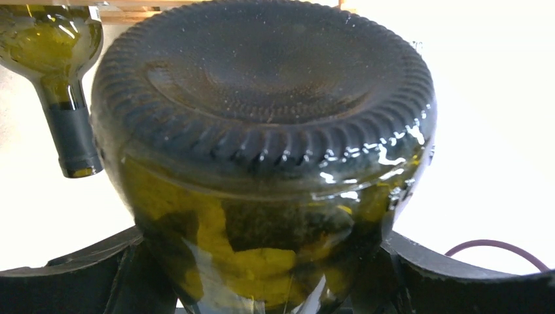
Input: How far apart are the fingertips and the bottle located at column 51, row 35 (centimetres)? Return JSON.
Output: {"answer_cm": 18.3}
